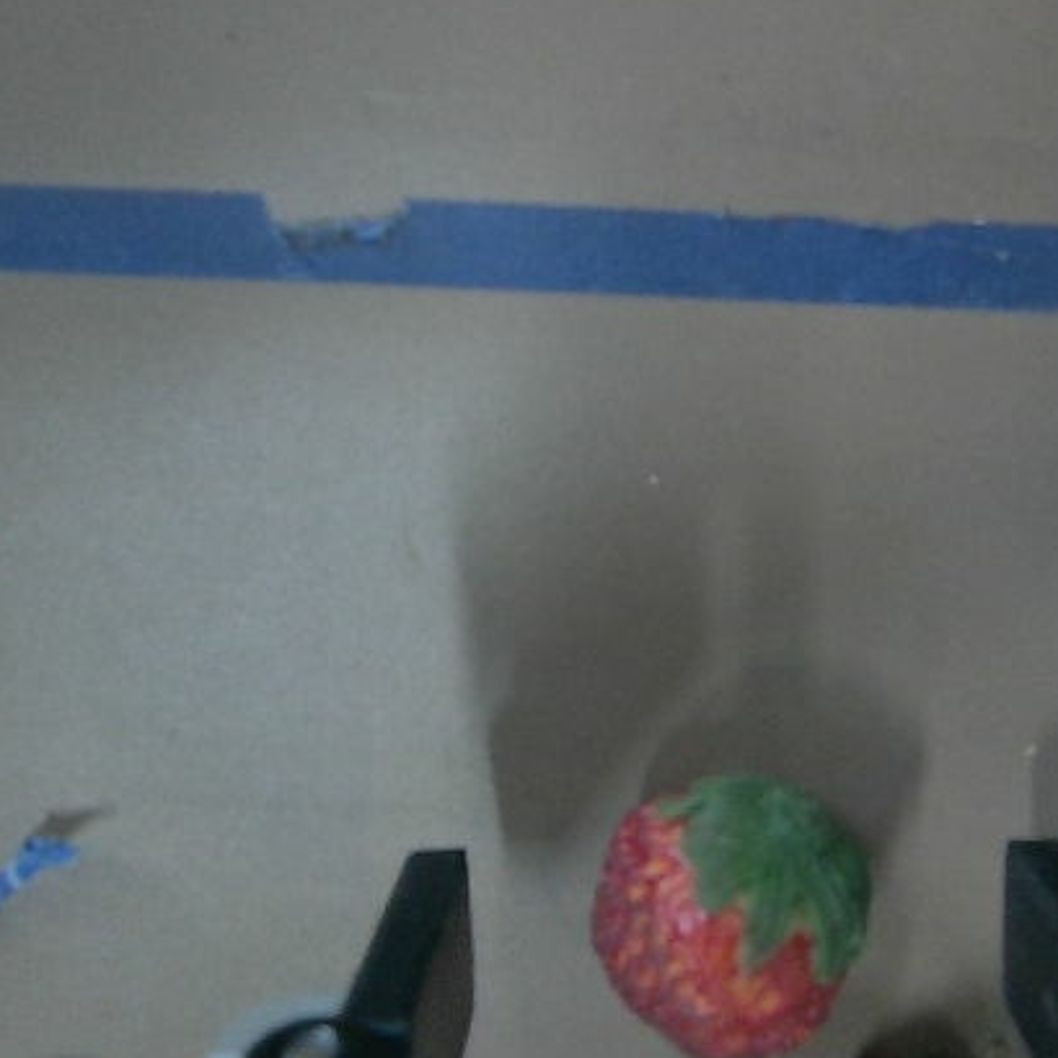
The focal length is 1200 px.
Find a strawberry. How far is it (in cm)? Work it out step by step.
Position in the image: (733, 888)
Opposite edges: (666, 1032), (789, 787)
Apparent size = √((789 - 666)² + (1032 - 787)²) = 274 px
Physical size ≈ 3.1 cm
Depth = focal length · physical size / apparent size = 1200 · 3.1 / 274 = 13.6 cm
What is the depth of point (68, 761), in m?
0.158
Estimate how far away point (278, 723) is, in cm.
15.5
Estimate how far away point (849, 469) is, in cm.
14.3
